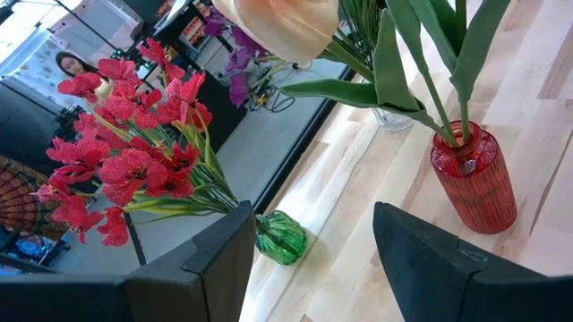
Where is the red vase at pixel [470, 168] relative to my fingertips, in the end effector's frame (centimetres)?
right: 13.4 centimetres, then down: 2.7 centimetres, then forward: 11.9 centimetres
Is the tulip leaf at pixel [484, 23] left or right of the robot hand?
right
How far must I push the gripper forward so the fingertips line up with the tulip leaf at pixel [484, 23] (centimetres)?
6.1 centimetres
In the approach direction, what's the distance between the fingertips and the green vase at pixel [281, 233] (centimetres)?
25.5 centimetres
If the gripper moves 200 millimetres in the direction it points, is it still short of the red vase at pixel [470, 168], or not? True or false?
false
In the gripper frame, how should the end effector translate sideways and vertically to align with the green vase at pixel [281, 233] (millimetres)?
left: 22 millimetres, then down: 178 millimetres
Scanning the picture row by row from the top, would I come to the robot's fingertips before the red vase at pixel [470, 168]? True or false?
false
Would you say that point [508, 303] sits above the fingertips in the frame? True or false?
false
